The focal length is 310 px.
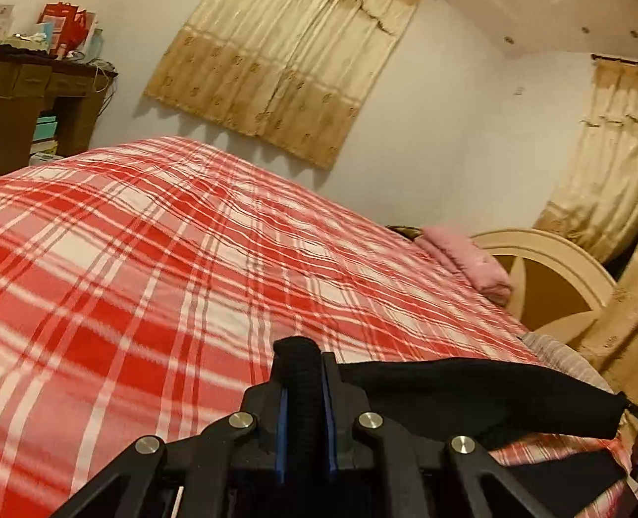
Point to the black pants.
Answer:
(470, 395)

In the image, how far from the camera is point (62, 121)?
123.7cm

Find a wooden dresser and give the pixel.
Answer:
(19,104)

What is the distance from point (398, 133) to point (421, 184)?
45.9 cm

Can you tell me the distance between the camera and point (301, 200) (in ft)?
3.26

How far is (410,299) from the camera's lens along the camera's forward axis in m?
0.62

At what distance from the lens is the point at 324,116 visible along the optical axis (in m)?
1.94

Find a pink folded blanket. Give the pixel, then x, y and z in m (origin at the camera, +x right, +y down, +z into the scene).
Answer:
(470, 257), at (0.729, -0.020, 1.339)

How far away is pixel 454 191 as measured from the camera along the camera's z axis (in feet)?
7.24

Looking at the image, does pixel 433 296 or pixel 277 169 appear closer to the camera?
pixel 433 296

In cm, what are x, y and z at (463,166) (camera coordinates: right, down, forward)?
(117.1, -75.8, 219.5)

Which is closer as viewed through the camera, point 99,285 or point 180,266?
point 99,285

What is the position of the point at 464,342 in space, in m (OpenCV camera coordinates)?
(0.305, 0.167, 0.563)

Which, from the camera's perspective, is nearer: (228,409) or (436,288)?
(228,409)

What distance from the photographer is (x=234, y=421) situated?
7.2cm

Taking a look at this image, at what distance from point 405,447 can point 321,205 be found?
1.10m

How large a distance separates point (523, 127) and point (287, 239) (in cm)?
213.4

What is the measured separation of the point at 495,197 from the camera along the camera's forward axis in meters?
1.80

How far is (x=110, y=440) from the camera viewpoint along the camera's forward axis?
0.10 meters

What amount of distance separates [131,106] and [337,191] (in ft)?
5.40
